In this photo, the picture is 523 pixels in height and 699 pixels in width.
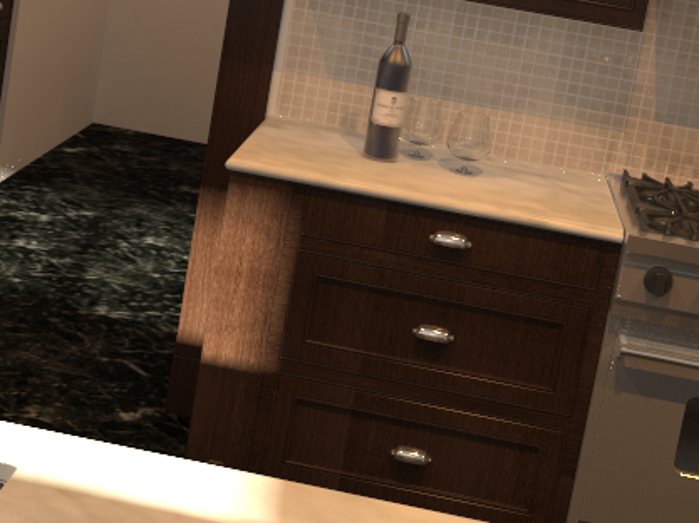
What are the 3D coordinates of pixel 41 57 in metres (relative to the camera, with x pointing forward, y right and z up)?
(6.57, -1.39, 0.91)

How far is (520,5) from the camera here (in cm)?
364

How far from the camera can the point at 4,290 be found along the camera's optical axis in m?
5.06

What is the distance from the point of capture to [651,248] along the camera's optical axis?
11.1 ft

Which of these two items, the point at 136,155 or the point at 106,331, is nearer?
the point at 106,331

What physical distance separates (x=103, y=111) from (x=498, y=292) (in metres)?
4.64

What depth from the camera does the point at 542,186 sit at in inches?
148

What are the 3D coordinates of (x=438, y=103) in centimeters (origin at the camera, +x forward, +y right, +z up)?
(382, 23, 41)

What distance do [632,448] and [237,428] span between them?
94 centimetres

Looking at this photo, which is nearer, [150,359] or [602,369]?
[602,369]

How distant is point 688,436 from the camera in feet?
11.7

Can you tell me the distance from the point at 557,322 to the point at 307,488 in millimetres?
1765

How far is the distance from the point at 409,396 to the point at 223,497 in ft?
6.06

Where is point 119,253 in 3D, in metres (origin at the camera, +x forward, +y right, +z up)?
(5.67, -0.88, 0.03)

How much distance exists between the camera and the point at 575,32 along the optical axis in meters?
3.93

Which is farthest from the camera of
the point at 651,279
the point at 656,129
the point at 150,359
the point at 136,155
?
the point at 136,155

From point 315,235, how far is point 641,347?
2.62 feet

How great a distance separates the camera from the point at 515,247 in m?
3.49

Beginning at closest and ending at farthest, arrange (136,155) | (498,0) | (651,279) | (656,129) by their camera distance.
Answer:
(651,279), (498,0), (656,129), (136,155)

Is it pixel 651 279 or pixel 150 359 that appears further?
pixel 150 359

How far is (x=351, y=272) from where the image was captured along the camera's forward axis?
139 inches

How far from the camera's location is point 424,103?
12.4ft

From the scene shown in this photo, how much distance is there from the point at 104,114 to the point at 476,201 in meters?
4.63
